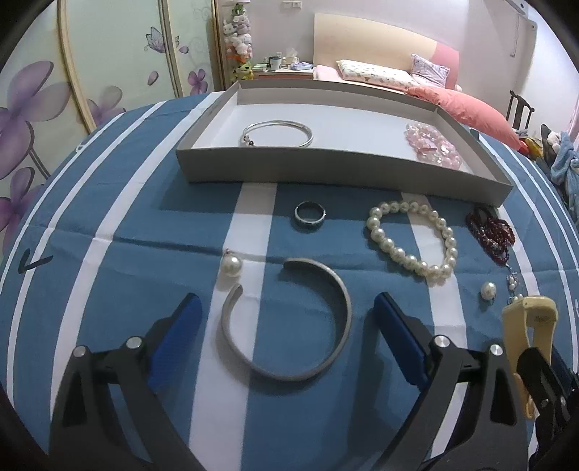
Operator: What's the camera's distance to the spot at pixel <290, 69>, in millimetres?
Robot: 1456 mm
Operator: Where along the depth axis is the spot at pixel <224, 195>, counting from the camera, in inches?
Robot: 6.4 in
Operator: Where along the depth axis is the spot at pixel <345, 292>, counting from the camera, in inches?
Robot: 4.4 in
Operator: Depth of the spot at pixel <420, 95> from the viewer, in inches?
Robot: 37.7 in
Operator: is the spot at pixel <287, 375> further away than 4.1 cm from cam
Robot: Yes
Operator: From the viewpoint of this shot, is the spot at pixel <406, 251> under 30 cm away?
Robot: Yes
